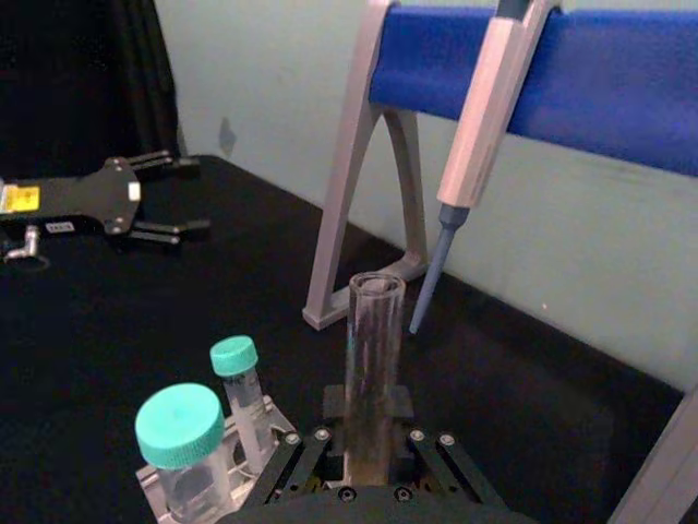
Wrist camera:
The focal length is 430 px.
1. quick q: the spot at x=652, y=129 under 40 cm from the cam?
Yes.
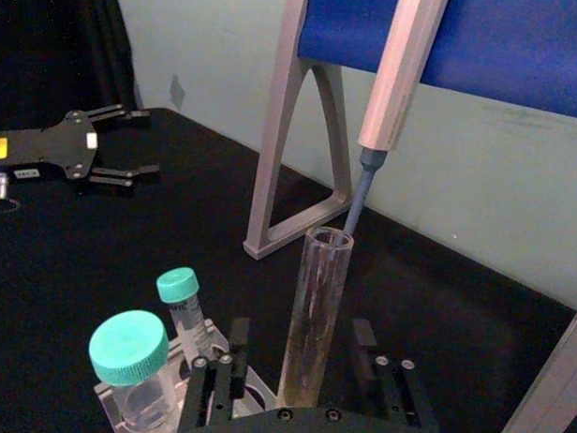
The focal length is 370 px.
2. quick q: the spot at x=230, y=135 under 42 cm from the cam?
No.
